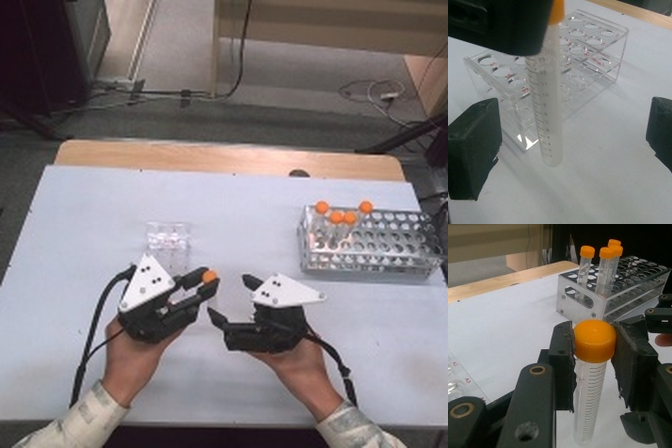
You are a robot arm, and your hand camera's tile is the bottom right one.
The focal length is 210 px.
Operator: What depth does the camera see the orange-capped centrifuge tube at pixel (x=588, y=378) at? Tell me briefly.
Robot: The camera is 9.6 centimeters from the orange-capped centrifuge tube at pixel (x=588, y=378).
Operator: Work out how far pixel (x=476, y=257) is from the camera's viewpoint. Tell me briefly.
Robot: 151.4 centimeters or so.
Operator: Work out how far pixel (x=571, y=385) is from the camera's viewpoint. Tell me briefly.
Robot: 7.9 centimeters from the camera.
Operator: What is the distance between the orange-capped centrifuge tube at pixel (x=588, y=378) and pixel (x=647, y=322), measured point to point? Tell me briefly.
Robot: About 9.6 centimeters.
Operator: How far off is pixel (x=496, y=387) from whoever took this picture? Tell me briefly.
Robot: Roughly 25.0 centimeters from the viewpoint.
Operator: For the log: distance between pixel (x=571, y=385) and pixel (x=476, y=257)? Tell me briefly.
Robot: That's roughly 166.6 centimeters.
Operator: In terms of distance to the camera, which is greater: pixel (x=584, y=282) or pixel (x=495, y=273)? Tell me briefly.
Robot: It's pixel (x=495, y=273).
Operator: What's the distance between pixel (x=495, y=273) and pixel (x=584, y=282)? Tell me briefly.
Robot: Close to 206.6 centimeters.
